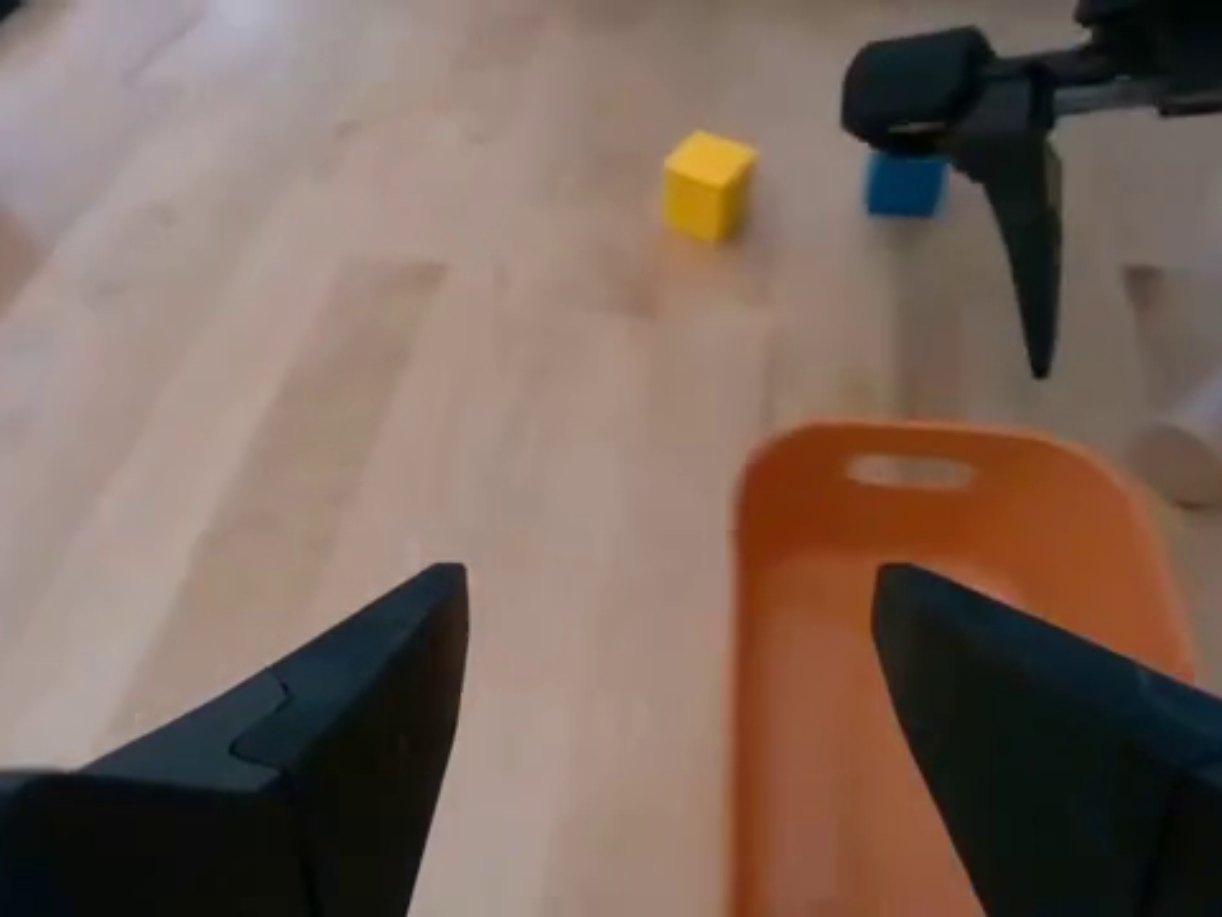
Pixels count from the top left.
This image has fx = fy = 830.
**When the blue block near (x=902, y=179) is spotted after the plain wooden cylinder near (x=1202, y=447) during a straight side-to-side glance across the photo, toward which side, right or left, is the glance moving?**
Left

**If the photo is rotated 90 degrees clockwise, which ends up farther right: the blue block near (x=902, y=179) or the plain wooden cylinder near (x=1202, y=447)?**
The blue block

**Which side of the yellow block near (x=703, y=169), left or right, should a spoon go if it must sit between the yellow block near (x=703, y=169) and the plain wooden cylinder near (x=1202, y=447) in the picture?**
Right

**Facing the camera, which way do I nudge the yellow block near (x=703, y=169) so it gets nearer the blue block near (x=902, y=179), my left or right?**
Left

